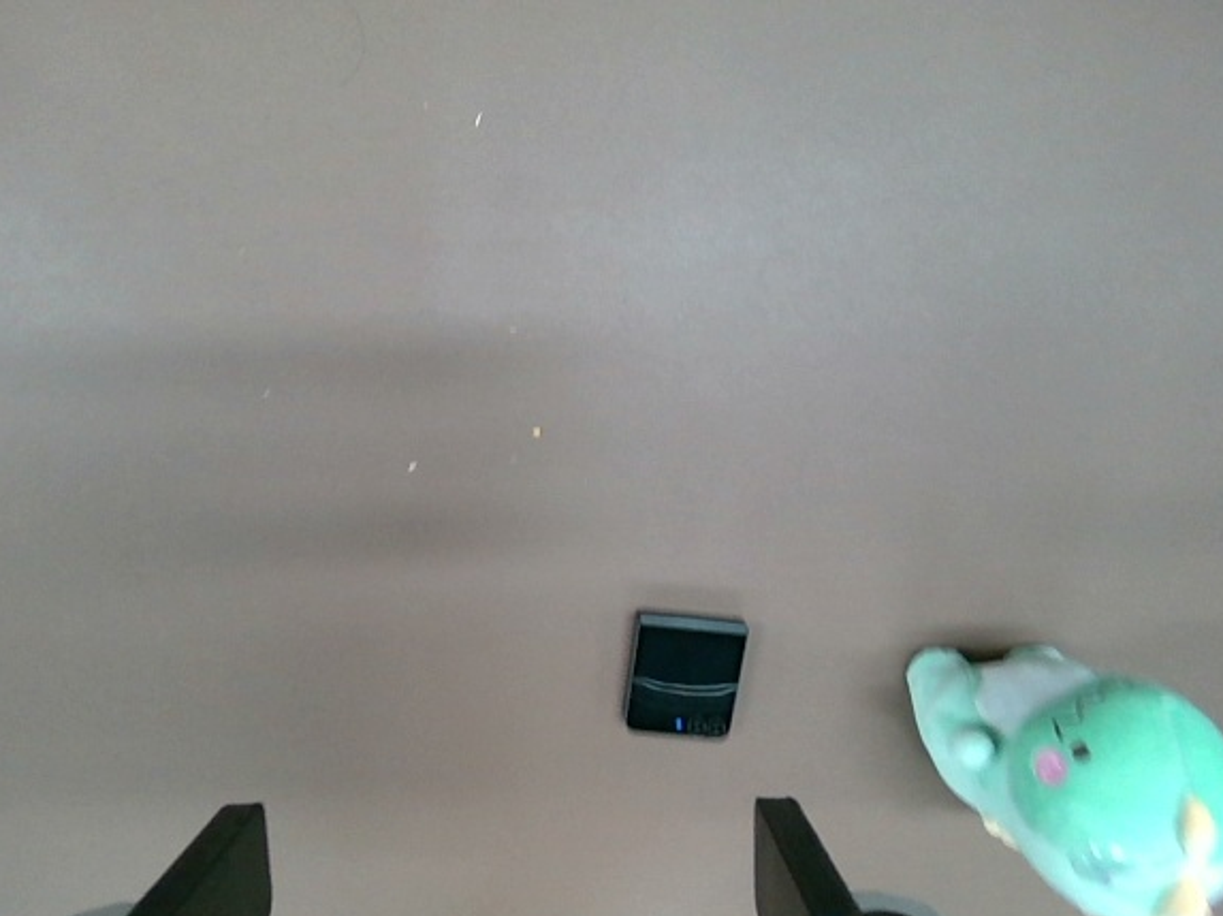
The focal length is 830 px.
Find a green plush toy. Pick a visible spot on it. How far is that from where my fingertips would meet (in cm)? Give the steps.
Where the fingertips would meet: pixel (512, 816), depth ≈ 16.4 cm
Green plush toy: pixel (1089, 769), depth ≈ 39.3 cm
Ahead = object depth - fingertip depth = 39.3 - 16.4 = 22.9 cm
Right of the fingertips ≈ 26.2 cm
Down from the fingertips ≈ 6.2 cm
Total distance = √(ahead² + right² + down²) = √(22.9² + 26.2² + 6.2²) = 35.3 cm
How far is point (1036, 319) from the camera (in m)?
0.491
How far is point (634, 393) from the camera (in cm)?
50.4
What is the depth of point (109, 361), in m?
0.500
